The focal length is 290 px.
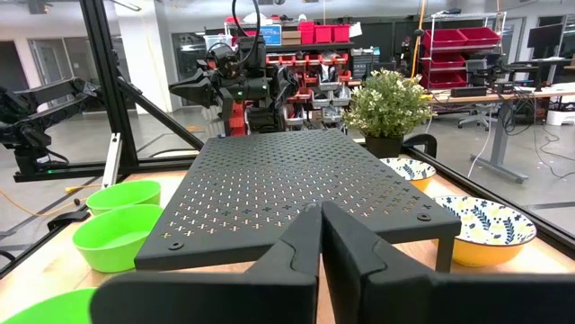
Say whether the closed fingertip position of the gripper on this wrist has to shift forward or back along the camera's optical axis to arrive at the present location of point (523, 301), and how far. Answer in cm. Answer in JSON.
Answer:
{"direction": "back", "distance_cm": 7.5}

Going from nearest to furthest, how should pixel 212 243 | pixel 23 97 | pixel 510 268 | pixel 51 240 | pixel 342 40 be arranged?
pixel 212 243 → pixel 510 268 → pixel 51 240 → pixel 23 97 → pixel 342 40

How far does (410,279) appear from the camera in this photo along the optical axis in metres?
0.041

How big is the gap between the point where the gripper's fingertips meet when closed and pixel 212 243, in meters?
0.107

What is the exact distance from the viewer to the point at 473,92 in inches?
87.94

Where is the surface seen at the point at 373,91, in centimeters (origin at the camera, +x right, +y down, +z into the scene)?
(18.3, -15.6, 62.8)

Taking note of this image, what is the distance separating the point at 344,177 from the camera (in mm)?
281

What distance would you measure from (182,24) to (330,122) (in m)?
3.547

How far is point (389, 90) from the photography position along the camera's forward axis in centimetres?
61.9

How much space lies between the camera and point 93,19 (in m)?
0.628

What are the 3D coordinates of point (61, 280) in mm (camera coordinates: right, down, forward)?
(-292, 150, 365)

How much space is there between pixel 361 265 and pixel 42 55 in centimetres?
554.6

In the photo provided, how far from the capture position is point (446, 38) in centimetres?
401.8

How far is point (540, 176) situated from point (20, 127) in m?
3.225

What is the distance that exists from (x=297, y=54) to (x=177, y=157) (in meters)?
1.675

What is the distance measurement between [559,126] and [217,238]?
15.893ft

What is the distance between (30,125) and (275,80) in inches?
23.05

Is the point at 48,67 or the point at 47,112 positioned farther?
the point at 48,67

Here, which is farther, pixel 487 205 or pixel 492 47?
pixel 492 47

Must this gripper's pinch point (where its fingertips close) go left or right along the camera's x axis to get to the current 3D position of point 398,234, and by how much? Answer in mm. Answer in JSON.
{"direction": "right", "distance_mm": 64}

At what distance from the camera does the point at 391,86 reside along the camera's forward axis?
62.3 cm

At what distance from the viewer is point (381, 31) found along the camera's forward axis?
4237 millimetres

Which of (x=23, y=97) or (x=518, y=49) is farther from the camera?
(x=518, y=49)

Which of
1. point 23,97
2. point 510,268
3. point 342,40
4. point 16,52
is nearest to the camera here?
point 510,268

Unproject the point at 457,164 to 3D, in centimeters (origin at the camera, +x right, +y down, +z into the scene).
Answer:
(160.6, 1.2, 273.5)

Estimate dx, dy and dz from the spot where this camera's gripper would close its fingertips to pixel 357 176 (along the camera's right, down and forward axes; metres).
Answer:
(0.055, -0.005, 0.172)

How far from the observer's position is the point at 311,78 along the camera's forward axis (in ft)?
7.455
